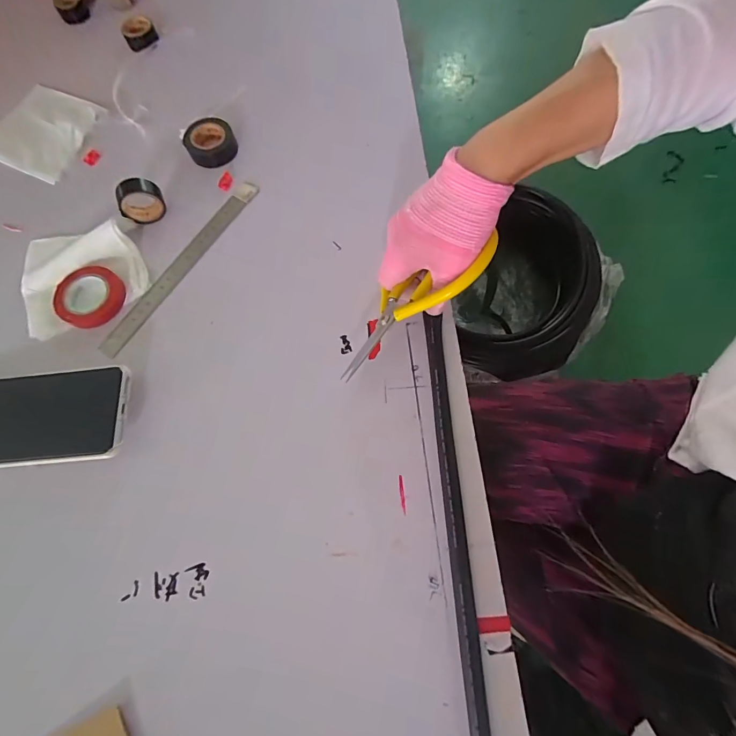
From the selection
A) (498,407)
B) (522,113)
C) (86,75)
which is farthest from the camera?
(86,75)

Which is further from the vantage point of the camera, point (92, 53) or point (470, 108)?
point (470, 108)

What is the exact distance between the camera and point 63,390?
332 millimetres

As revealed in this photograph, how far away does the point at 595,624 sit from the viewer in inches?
13.69

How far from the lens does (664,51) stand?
22.1 cm

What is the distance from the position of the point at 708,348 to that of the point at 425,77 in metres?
1.290

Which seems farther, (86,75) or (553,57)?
(553,57)

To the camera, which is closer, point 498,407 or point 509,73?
point 498,407

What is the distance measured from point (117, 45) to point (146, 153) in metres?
0.189

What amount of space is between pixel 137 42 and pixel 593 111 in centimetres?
54.7

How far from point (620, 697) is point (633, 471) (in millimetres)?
193

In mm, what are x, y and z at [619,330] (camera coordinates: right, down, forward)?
(641, -96, 986)

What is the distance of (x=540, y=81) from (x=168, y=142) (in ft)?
4.980

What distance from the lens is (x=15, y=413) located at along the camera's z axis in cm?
33.0

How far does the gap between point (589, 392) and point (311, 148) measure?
0.432 meters

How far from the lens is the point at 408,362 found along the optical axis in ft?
1.124

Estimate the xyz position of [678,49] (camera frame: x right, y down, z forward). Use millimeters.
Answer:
(176, -181, 220)

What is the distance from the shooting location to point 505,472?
1.275 ft

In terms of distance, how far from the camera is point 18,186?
16.54 inches

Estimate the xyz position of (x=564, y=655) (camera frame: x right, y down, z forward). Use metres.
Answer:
(0.186, 0.271, 0.366)

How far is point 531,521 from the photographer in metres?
0.405

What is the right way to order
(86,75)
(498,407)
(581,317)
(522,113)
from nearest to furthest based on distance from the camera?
(522,113), (498,407), (86,75), (581,317)

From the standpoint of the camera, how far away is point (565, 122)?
0.816 ft
